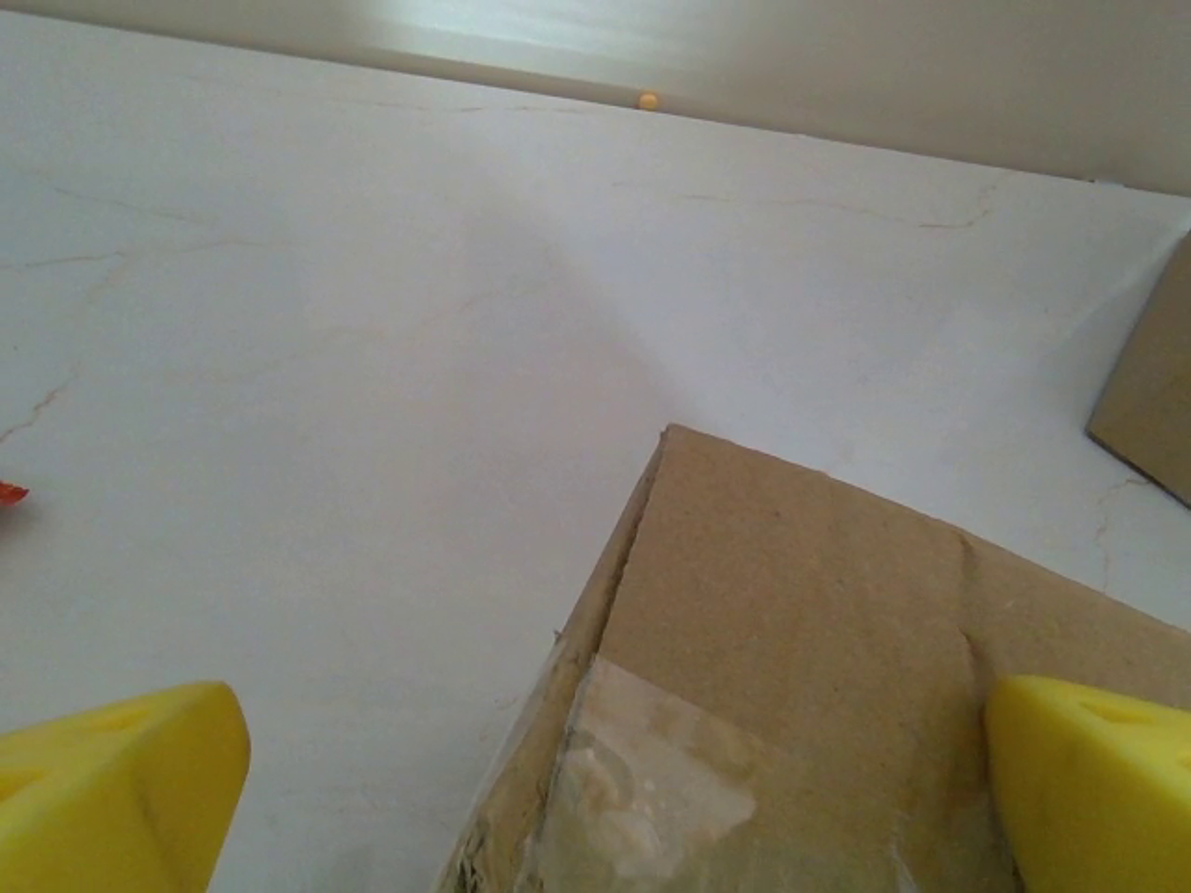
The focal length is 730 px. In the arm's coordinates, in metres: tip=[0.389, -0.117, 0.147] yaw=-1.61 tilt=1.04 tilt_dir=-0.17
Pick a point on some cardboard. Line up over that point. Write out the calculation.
Cardboard: pixel (784, 650)
Going straight down, the gripper lands at: (608, 717)
Error right in the image ≈ 0.022 m
Error up in the image ≈ 0.008 m
Image right, in the arm's axes = (cos(yaw), sin(yaw)) = (cos(-1.61), sin(-1.61)) = (-0.039, -0.999)
Image up, in the arm's axes = (-sin(yaw), cos(yaw)) = (0.999, -0.039)
Move = error right × image right + error up × image up = 0.022 × (-0.039, -0.999) + 0.008 × (0.999, -0.039) = (0.007, -0.022) m
New position = tip + move = (0.389, -0.117) + (0.007, -0.022) = (0.396, -0.139) m
Distance to move = √(0.007² + (-0.022)²) = 0.023 m
Lined up already (within 0.02 m)? 0.023 ≥ 0.02, so no
